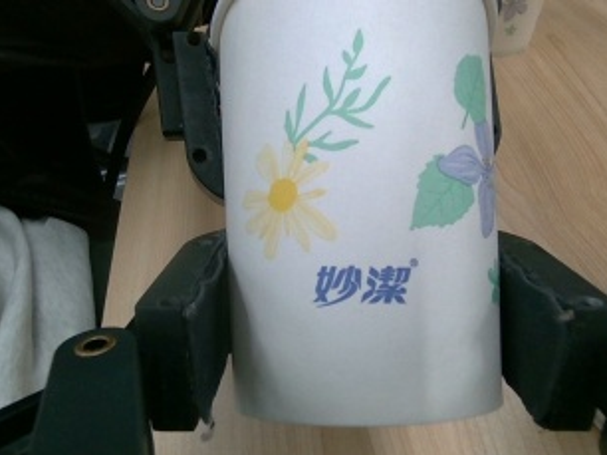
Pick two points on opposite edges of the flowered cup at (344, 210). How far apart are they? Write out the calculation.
Physical span ≈ 5.1 cm
Endpoints: (227, 214), (495, 207)
Span in pixels = sqrt((495 - 227)^2 + (214 - 207)^2) = 268 px
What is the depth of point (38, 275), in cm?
28.2
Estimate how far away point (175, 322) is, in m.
0.066
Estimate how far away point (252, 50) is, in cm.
8.0
